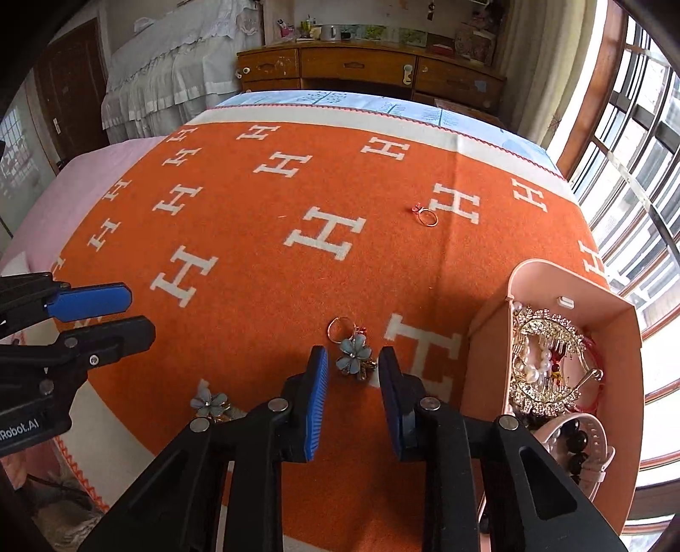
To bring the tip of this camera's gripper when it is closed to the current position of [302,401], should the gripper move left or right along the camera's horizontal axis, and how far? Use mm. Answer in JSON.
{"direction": "left", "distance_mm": 18}

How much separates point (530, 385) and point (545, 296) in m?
0.058

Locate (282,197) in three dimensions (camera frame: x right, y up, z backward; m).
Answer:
(-0.059, 0.081, -0.207)

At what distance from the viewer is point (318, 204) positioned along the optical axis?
202mm

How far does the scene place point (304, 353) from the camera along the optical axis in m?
0.139

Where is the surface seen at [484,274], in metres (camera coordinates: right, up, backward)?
(0.095, 0.013, -0.170)

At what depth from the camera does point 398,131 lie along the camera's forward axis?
284 mm

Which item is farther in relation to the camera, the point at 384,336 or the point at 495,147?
the point at 495,147

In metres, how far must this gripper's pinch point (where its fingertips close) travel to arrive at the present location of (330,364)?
0.015

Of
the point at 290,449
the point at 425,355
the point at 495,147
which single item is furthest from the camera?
the point at 495,147

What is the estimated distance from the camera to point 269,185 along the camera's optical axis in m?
0.217

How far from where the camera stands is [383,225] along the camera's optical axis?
0.191m

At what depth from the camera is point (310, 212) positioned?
0.645ft

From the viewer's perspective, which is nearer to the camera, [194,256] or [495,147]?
[194,256]

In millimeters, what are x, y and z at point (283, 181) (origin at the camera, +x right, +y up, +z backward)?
(-63, 102, -220)

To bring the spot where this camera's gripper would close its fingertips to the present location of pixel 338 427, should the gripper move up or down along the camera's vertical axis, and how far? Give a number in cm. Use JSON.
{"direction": "down", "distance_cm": 3.2}

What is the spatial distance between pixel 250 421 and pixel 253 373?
65 millimetres

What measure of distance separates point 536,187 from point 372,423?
32.3cm

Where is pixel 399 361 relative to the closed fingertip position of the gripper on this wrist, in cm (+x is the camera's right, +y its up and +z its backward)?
(2.5, -0.1, -0.9)

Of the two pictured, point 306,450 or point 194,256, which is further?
point 194,256

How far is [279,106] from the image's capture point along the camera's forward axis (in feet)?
1.124

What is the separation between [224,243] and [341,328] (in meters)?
0.112

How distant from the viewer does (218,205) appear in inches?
8.02

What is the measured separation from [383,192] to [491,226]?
0.326ft

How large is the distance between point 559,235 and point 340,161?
0.788 ft

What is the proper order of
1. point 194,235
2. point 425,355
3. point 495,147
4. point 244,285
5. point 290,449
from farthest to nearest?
point 495,147, point 194,235, point 244,285, point 425,355, point 290,449

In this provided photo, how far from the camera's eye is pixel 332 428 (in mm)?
119
